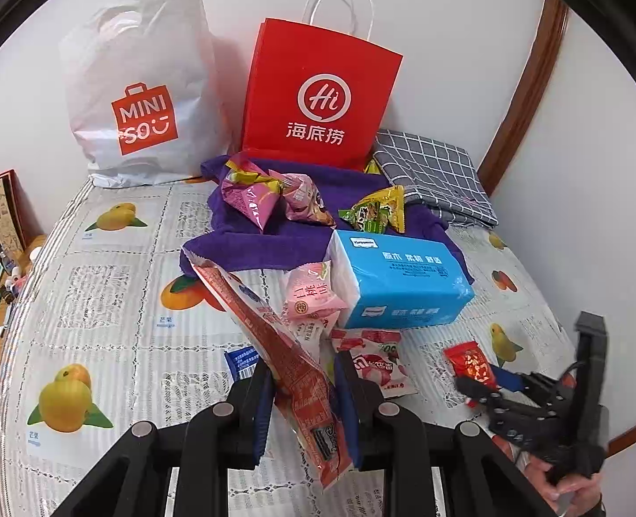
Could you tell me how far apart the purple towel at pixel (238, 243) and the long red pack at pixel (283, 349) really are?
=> 0.176m
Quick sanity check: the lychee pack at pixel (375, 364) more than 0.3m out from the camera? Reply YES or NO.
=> NO
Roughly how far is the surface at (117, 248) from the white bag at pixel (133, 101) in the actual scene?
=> 0.207m
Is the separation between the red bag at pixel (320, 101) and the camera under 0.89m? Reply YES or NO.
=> YES
